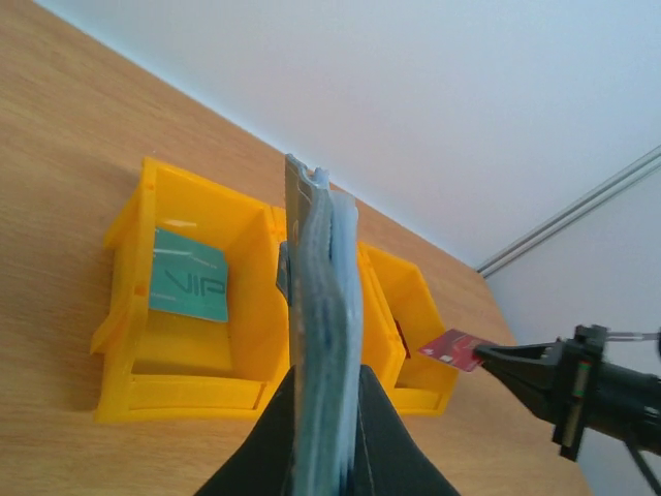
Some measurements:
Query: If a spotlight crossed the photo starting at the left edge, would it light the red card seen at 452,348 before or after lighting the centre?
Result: after
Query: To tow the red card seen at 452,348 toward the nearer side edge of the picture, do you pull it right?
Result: yes
